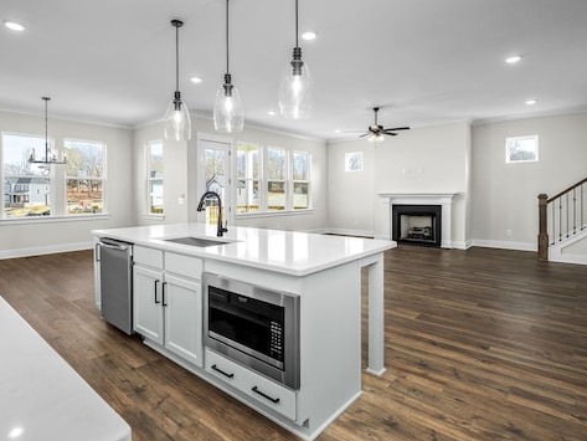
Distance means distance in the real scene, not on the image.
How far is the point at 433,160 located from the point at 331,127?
236cm

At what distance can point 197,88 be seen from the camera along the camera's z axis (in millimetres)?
5241

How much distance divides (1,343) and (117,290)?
7.74 feet

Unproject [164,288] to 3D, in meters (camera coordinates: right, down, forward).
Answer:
(-0.91, 0.48, 2.53)

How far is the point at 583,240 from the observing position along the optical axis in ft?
19.5

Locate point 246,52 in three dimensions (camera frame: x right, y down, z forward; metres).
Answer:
(-0.53, -1.86, 3.90)

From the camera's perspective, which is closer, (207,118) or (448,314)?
(448,314)

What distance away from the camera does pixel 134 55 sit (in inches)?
154

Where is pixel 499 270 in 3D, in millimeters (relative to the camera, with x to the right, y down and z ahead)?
(3110, 742, 5560)

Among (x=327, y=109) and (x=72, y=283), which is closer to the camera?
(x=72, y=283)

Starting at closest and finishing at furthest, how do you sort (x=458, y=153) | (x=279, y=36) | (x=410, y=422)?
1. (x=410, y=422)
2. (x=279, y=36)
3. (x=458, y=153)

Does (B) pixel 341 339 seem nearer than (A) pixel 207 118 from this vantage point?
Yes

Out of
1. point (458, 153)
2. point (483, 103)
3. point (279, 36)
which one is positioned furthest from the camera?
point (458, 153)

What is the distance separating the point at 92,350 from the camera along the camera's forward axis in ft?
9.06

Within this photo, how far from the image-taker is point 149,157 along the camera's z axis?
745cm

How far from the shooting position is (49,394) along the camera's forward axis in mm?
638

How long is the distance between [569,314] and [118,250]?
14.0 feet

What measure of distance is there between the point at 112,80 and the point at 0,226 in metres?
3.62

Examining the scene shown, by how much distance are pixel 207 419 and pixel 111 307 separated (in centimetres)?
165

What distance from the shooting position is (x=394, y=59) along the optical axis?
416 centimetres

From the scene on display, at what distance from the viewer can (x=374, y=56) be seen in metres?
4.07

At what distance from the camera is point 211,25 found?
10.6 ft

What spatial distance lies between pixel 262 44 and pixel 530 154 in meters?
6.13
